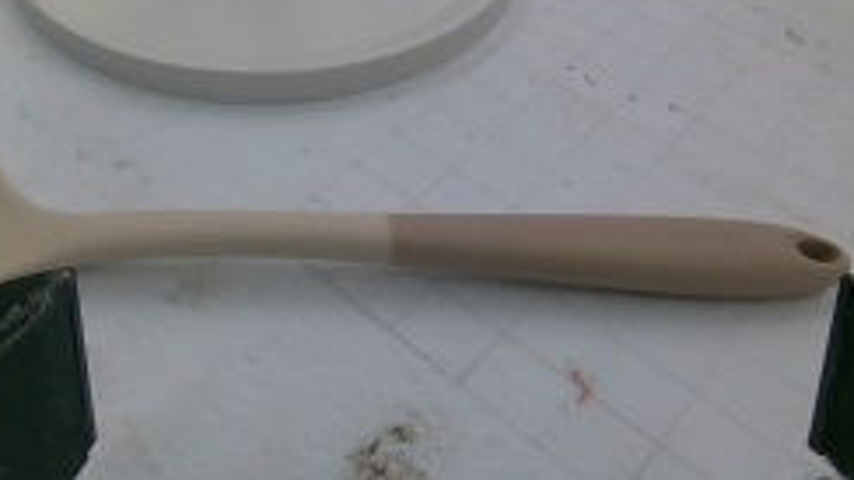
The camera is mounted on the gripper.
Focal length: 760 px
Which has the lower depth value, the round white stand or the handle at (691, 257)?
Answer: The handle.
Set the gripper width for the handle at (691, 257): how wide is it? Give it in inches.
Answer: About 0.8 inches across.
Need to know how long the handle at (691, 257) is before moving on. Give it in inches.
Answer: It's 5.1 inches long.
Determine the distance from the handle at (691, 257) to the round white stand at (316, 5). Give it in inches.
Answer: 6.3 inches or so.
